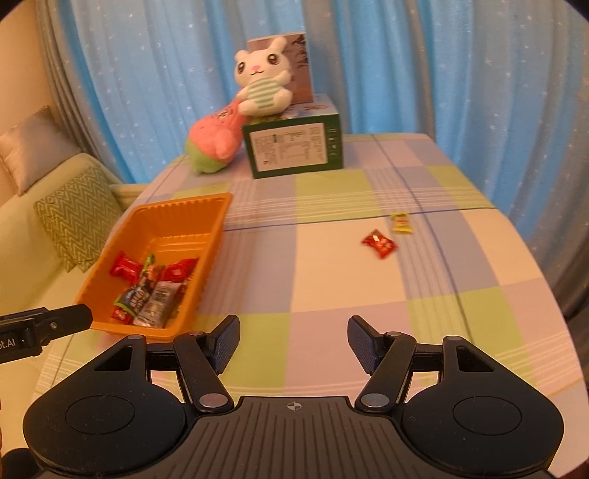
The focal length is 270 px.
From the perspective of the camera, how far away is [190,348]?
0.083m

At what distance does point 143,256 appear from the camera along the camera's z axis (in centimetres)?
46.1

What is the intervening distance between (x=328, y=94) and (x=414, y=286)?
2.044ft

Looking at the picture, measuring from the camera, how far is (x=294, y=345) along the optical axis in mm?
307

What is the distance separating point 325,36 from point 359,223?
21.74 inches

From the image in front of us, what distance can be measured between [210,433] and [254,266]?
14.40 inches

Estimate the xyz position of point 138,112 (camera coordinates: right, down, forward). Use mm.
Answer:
(-726, -663, 1011)

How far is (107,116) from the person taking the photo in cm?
102.6

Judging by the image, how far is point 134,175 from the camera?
1297 millimetres

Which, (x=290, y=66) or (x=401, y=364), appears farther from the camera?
(x=290, y=66)

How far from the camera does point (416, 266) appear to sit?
0.361 m

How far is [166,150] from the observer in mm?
1137

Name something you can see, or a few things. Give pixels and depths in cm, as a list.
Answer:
- orange plastic tray (217,228): 38.2 cm
- checked counter (331,280): 36.9 cm

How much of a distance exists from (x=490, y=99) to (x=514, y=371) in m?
0.764

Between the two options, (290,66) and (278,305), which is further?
(290,66)

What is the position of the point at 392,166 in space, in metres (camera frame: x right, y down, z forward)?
(0.220, -0.196, 0.565)

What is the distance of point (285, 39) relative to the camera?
47.9 cm

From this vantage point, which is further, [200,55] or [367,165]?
[200,55]
